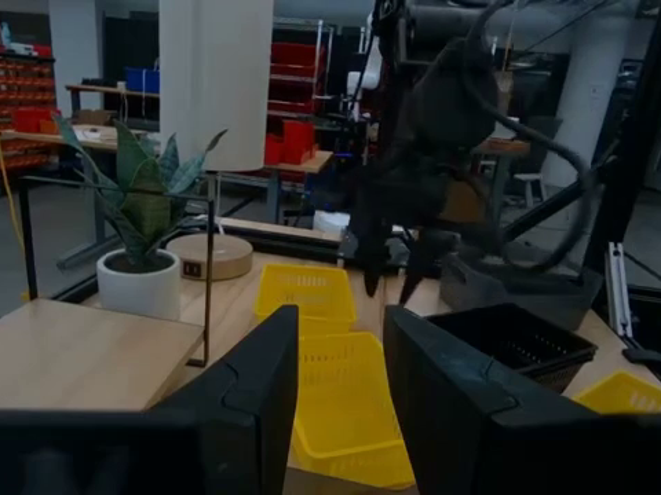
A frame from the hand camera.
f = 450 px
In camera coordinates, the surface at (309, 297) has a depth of 2.1 feet.
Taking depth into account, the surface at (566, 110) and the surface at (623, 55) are 2.0 feet apart.
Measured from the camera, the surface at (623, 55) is 13.7 feet away.
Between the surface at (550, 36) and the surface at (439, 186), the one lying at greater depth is the surface at (550, 36).
